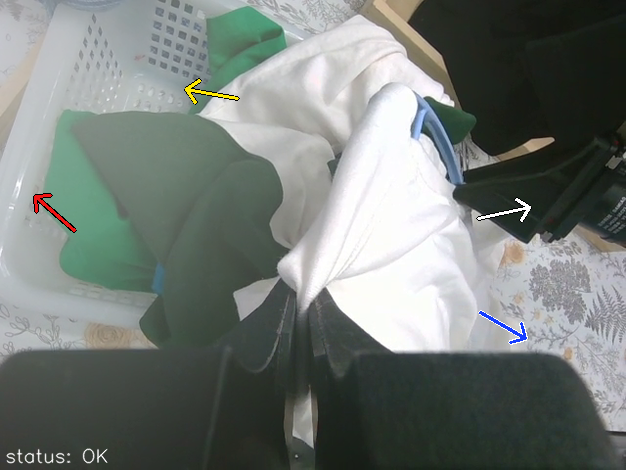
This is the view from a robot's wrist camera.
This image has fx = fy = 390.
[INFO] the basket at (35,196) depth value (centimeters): 24.4
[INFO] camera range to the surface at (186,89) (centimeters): 38.7
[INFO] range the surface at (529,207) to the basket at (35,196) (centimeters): 37.9
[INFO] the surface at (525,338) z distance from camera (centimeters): 55.8
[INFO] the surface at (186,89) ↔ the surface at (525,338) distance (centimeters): 56.0
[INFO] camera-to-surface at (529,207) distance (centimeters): 33.1
